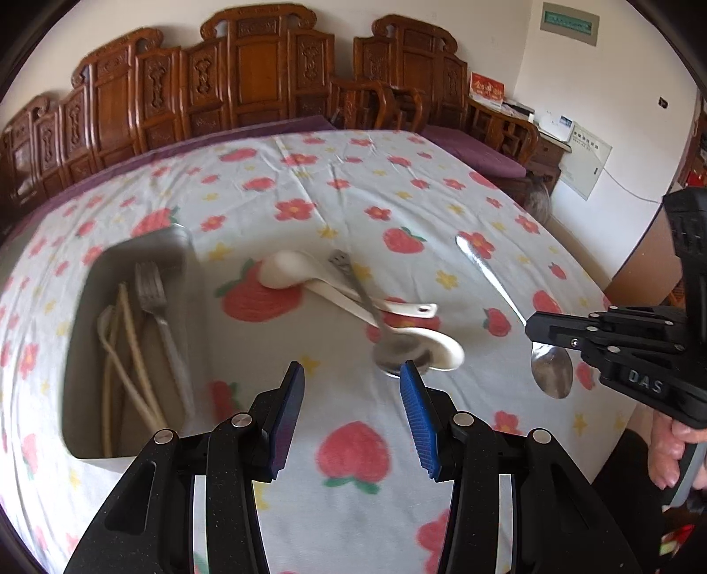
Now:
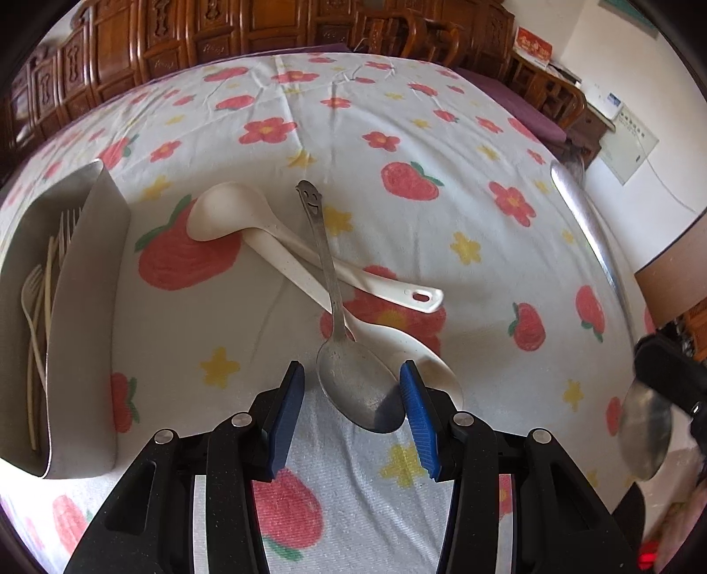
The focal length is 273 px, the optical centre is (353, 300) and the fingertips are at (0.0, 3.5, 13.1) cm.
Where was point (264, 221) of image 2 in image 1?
[321, 274]
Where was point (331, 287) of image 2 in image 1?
[372, 310]
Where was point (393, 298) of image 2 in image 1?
[406, 313]
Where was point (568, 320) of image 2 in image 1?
[528, 314]
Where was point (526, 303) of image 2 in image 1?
[493, 308]
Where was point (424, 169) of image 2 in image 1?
[411, 230]
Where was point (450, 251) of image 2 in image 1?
[437, 283]
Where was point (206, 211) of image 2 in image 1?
[280, 268]
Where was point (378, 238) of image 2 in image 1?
[390, 279]
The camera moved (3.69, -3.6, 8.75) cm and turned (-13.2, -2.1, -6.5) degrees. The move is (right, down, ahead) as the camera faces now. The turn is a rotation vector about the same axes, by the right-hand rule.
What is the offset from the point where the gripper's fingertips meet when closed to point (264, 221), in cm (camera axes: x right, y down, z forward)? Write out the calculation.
In image 1: (321, 274)
Lens distortion: too large to triangulate
Depth by eye ≈ 14.6 cm
Right of the camera ≈ -5.1 cm
Down from the camera ≈ -4.6 cm
From the fingertips = (right, down, depth) − fingertips = (-5.1, -4.6, 14.6) − (0.0, 3.5, 13.1) = (-5.1, -8.1, 1.5) cm
Is that point where the fingertips would close? no
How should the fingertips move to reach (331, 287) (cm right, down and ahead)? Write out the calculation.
In image 1: (372, 310)
Lens distortion: small
Without the rotation = (372, 310) rotated by (13.2, 2.1, 6.5) degrees = (385, 249)
Disparity in x = 385 − 331 = 54 px
Pixels from centre = 385 − 353 = 32 px
Depth = (focal length × move right − pixels from centre × move ahead) / disparity = (273 × 3.69 − 32 × 8.75) / 54 = (1007.37 − 280) / 54 = 727.37 / 54 = 13.5 cm
Right of the camera = (x − centre x) × depth / focal length = (331 − 353) × 13.5 / 273 = -1.1 cm
Down from the camera = (y − centre y) × depth / focal length = (287 − 300) × 13.5 / 273 = -0.6 cm
From the fingertips = (right, down, depth) − fingertips = (-1.1, -0.6, 13.5) − (0.0, 3.5, 13.1) = (-1.1, -4.1, 0.4) cm
Is that point where the fingertips would close? no
